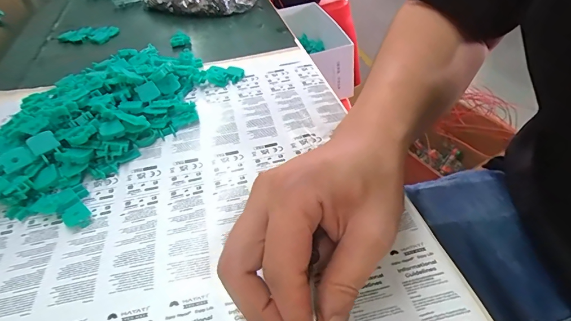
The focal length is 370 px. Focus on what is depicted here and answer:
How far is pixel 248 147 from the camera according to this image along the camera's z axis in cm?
32.5

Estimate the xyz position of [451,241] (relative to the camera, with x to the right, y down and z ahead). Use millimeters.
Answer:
(152, 74, 337)

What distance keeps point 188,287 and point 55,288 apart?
0.082 m

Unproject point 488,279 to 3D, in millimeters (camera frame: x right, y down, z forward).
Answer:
(174, 102, 315)

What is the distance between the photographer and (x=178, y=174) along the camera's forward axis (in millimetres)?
305

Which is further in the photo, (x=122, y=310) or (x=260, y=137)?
(x=260, y=137)

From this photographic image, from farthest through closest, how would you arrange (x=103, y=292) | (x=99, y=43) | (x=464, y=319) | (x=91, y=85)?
(x=99, y=43) → (x=91, y=85) → (x=103, y=292) → (x=464, y=319)

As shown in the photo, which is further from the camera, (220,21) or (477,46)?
(220,21)

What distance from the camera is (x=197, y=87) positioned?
40.4cm

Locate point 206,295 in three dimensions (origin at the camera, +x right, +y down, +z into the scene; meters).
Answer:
(-0.048, 0.082, 0.223)

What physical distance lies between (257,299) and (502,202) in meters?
0.273

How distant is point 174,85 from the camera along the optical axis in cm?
37.6

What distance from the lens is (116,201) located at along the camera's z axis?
0.287 meters

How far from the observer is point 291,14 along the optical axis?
87.6cm

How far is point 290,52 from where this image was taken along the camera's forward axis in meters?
0.464

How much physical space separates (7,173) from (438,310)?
323mm

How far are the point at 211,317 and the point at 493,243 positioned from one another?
0.834 ft

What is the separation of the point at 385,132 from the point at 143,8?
1.797ft

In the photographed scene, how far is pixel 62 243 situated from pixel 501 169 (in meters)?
0.405

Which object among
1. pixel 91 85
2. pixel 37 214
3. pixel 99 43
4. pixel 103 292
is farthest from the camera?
pixel 99 43

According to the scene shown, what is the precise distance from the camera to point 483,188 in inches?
14.58

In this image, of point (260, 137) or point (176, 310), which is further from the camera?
point (260, 137)

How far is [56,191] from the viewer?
29.0cm
